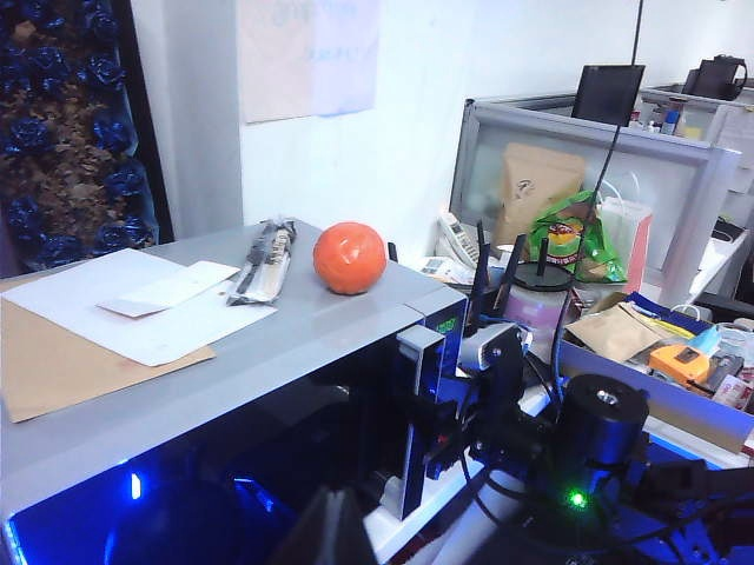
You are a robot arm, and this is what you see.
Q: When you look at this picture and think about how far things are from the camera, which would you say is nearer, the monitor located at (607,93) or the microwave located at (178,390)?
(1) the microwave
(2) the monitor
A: (1) the microwave
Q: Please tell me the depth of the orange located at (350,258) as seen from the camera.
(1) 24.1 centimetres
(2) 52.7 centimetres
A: (2) 52.7 centimetres
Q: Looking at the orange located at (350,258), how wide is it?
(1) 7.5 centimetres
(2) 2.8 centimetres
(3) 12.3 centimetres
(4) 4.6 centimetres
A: (1) 7.5 centimetres
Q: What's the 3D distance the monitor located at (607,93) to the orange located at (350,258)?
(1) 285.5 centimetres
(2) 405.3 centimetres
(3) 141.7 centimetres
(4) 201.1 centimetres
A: (3) 141.7 centimetres
